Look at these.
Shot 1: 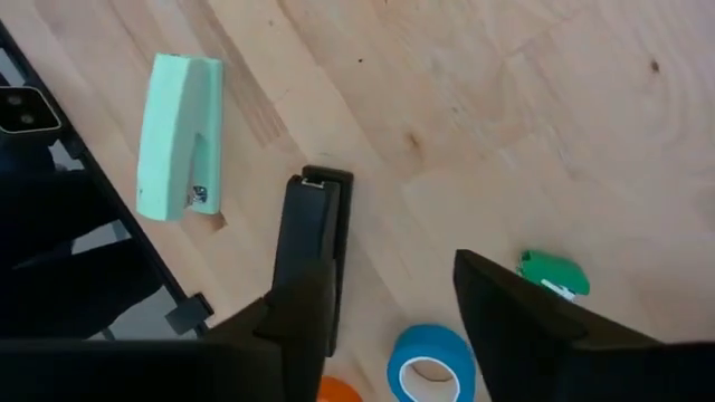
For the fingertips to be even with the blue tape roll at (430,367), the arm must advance 12 cm.
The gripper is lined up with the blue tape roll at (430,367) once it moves 4 cm to the right and 15 cm down.
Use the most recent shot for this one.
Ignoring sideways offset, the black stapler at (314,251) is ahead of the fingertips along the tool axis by 11 cm.
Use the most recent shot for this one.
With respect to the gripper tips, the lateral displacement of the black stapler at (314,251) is 4 cm to the left.
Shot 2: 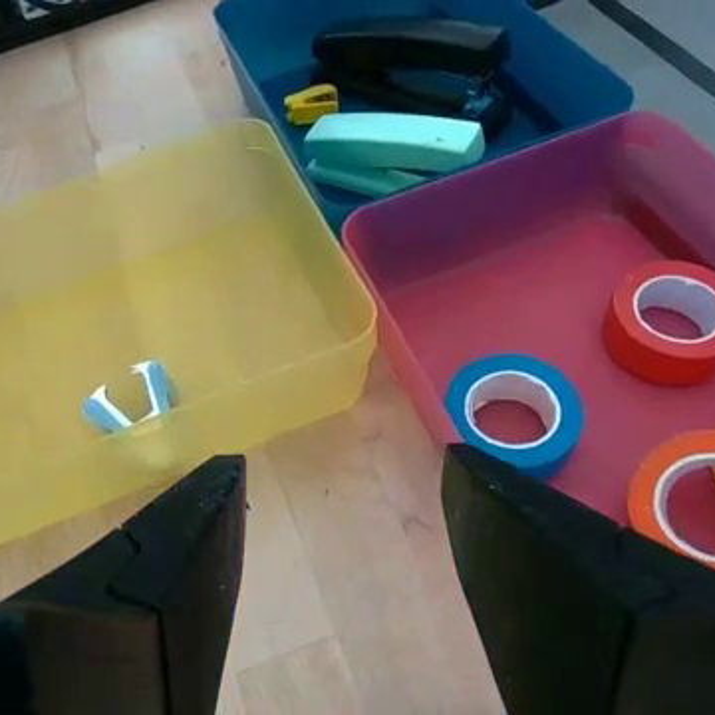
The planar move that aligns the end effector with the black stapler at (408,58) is 8 cm to the right and 10 cm up.
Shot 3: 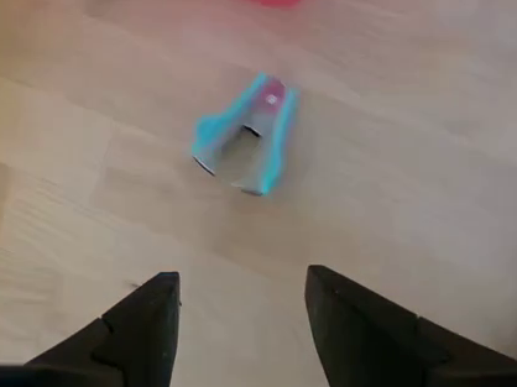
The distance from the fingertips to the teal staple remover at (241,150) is 9 cm.
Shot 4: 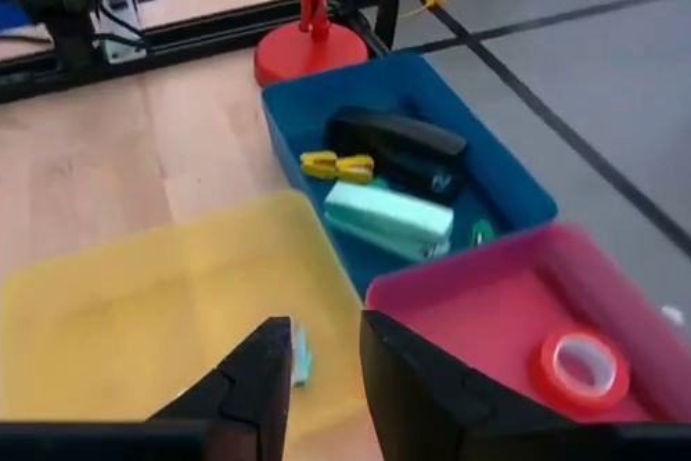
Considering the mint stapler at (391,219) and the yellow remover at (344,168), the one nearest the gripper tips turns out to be the mint stapler.
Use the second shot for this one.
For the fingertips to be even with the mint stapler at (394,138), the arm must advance 31 cm.
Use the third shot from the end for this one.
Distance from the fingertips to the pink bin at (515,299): 29 cm.
